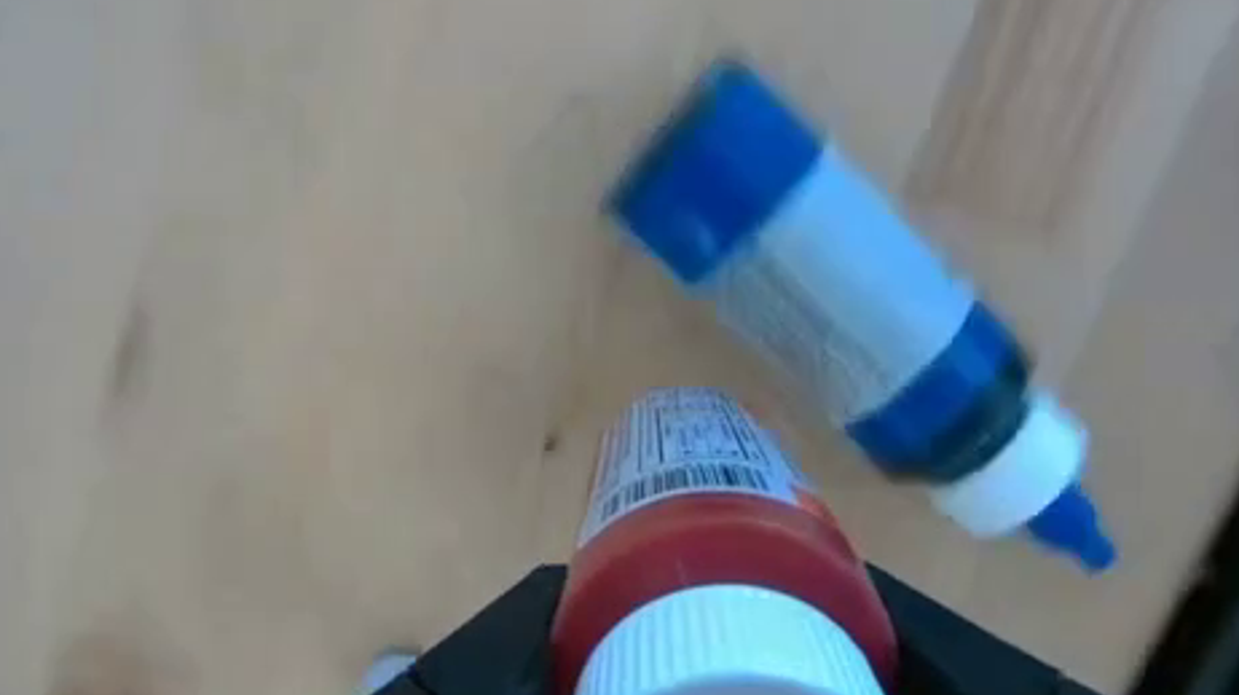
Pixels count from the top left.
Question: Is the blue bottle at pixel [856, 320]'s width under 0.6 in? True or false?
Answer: false

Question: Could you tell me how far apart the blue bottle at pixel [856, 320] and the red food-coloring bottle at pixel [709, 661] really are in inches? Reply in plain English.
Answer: Close to 3.6 in.

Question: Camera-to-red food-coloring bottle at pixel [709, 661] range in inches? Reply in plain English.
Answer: Roughly 2.5 in from the viewpoint.

